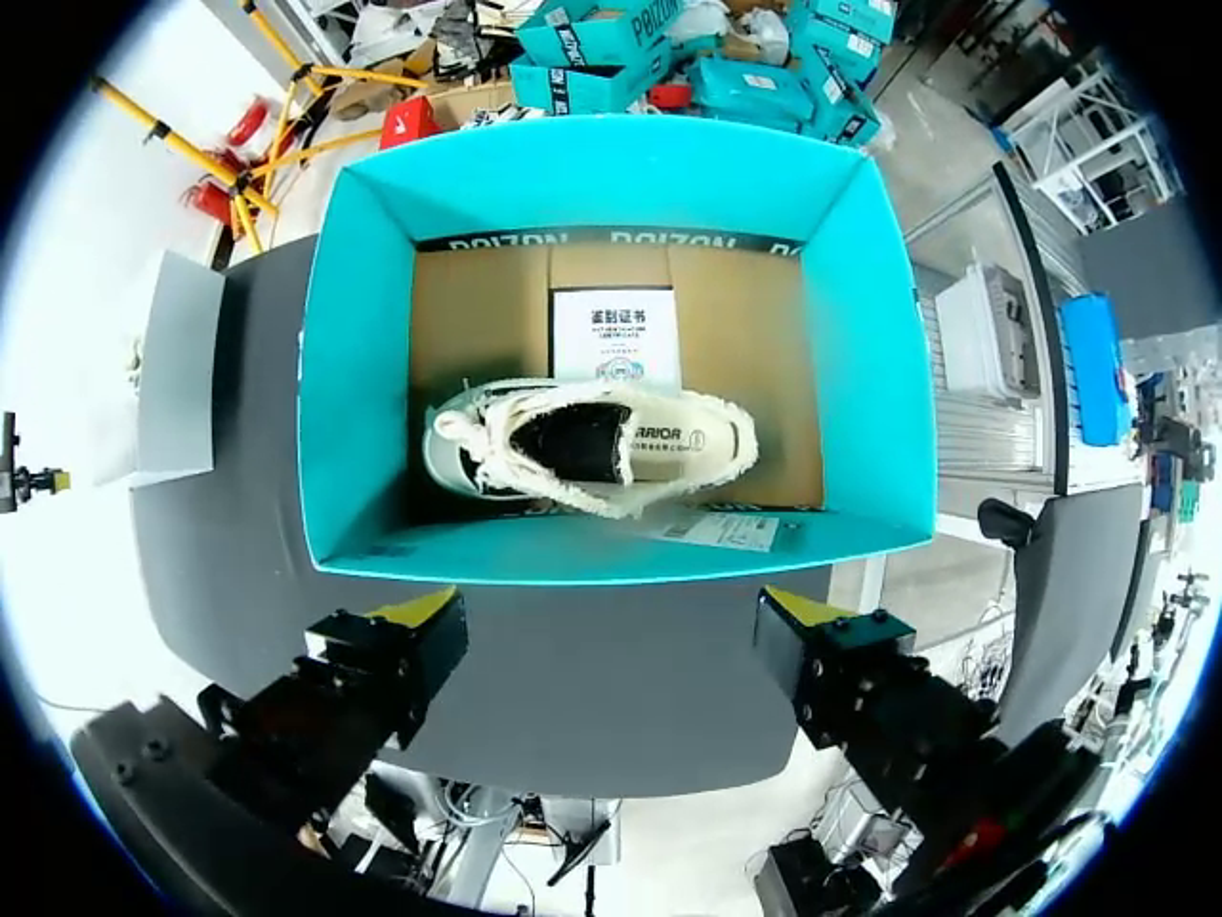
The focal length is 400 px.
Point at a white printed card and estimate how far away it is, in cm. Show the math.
Location: (615, 331)
Edge pixels: (552, 337), (676, 337)
Size in pixels = 676 - 552 = 124 px
Physical size ~ 11.1 cm
Distance = focal length * physical size / size in pixels = 400 * 11.1 / 124 = 35.8 cm
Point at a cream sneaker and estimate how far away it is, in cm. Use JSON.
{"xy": [594, 446], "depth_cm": 27.2}
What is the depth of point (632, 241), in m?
0.34
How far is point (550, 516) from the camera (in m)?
0.32
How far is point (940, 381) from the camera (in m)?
1.05
